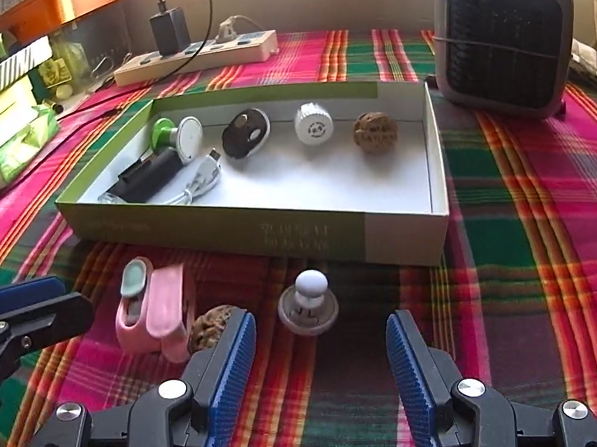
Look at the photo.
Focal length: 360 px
which is bigger, the white cap at [313, 123] or the small heater, in real life? small heater
Say whether the small heater appears up or down from the black flashlight in the image. up
To be at the small white knob, must the black flashlight go farther from the camera or closer to it? closer
Which way does the small white knob have to go in the picture to reach the white cap at [313, 123]? Up or down? up
Relative position in the image: is the black flashlight right or left of the black disc? left
Right or left: which way would the green spool need to move to be horizontally centred in the frame? right
